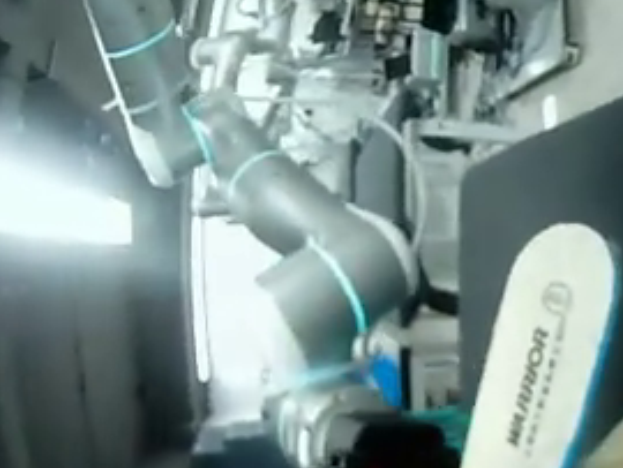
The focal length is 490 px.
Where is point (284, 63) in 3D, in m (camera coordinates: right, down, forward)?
(-0.151, -0.744, 2.052)

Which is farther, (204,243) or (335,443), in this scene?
(204,243)

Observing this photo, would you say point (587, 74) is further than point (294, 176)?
Yes

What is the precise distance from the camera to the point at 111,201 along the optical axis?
3206 mm

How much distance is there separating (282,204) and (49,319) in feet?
11.637

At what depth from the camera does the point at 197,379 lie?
5211mm

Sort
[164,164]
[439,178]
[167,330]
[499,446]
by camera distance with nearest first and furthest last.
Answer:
[499,446]
[164,164]
[439,178]
[167,330]

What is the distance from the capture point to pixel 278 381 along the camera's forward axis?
0.433 m

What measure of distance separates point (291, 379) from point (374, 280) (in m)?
0.116

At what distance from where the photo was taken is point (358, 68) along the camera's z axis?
151.35 inches

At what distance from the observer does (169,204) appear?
5.386m

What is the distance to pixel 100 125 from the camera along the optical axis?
12.482 ft

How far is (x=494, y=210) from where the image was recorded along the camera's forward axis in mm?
628

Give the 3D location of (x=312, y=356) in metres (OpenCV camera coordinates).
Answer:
(0.000, 0.105, 0.418)

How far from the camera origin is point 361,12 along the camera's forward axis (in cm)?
368.3

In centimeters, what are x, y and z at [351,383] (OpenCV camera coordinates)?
(3.3, 12.9, 40.8)

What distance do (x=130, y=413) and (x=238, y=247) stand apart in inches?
82.01

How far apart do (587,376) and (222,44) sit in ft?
4.870

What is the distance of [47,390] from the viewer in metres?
3.242

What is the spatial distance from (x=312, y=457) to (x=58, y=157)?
3607mm

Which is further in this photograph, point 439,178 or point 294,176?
point 439,178

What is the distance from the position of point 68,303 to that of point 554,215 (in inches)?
156.09

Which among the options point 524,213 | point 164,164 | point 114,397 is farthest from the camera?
point 114,397
